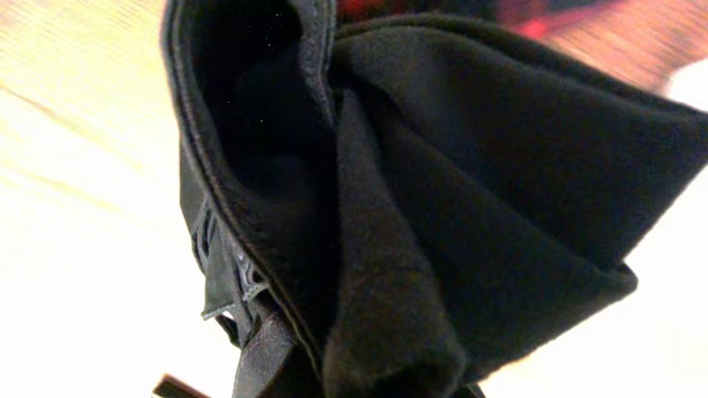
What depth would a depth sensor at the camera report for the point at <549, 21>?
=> 25.5 cm
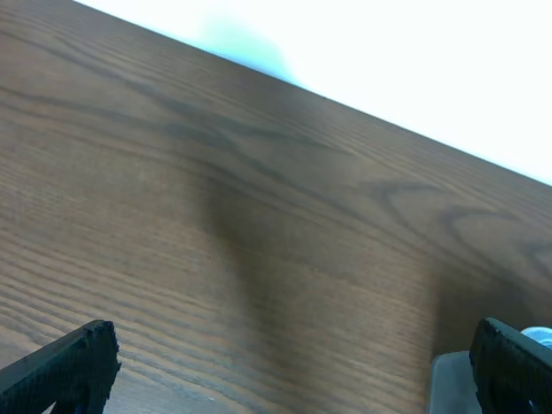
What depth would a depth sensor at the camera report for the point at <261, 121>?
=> 43.4 cm
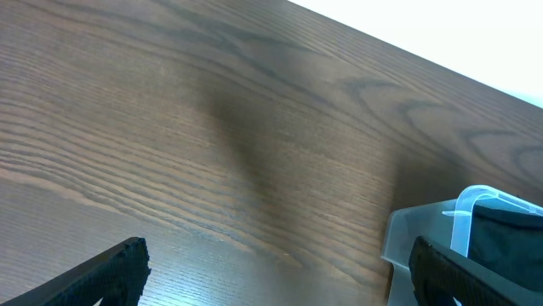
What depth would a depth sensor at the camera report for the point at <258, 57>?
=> 38.4 cm
